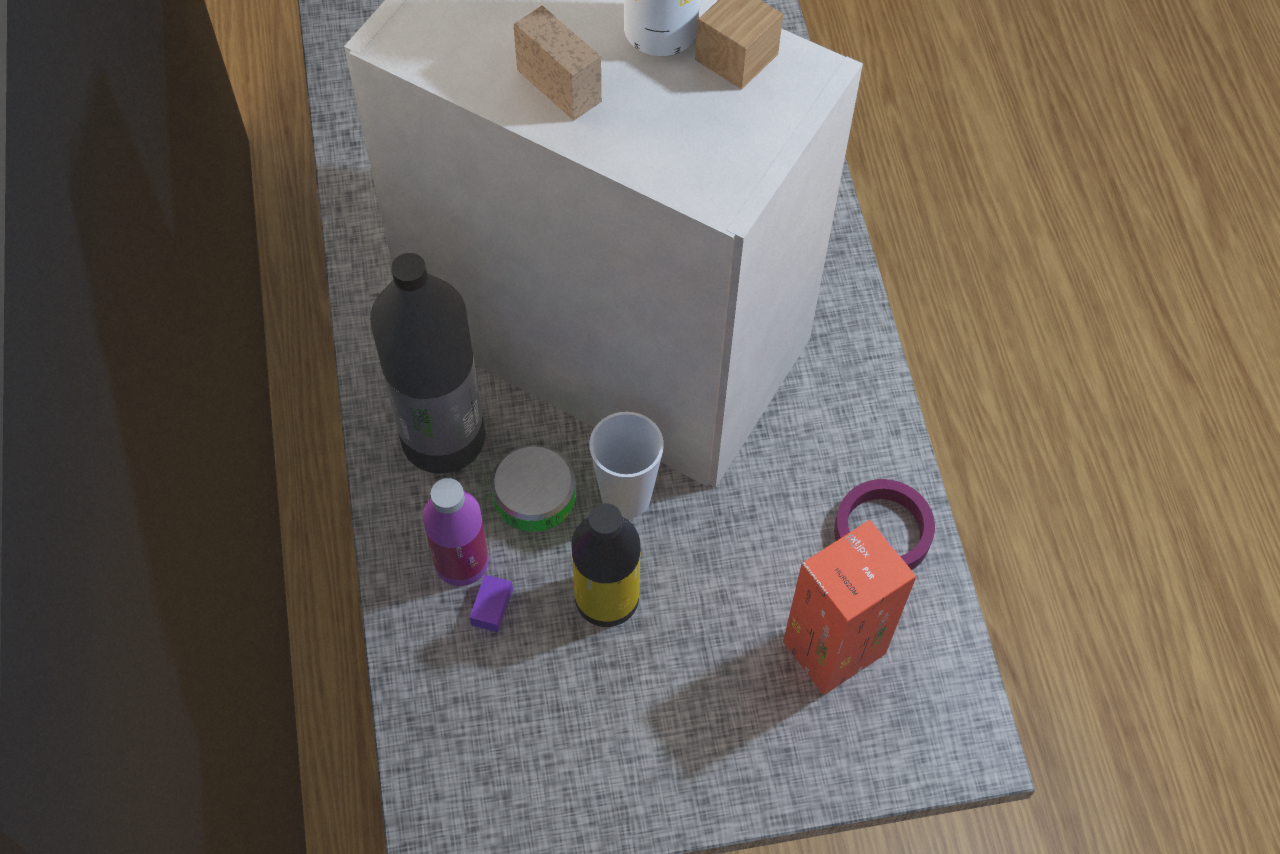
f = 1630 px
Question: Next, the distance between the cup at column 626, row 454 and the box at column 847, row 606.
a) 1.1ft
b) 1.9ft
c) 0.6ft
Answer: a) 1.1ft

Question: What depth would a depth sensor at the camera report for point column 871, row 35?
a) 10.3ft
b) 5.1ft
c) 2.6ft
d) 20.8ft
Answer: a) 10.3ft

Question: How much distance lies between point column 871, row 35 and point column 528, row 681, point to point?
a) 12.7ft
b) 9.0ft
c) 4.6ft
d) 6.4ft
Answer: d) 6.4ft

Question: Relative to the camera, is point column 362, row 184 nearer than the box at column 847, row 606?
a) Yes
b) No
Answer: b) No

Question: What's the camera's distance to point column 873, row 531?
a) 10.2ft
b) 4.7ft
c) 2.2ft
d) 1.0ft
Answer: b) 4.7ft

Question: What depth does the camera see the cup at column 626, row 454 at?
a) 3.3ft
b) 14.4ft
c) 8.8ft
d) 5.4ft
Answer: d) 5.4ft

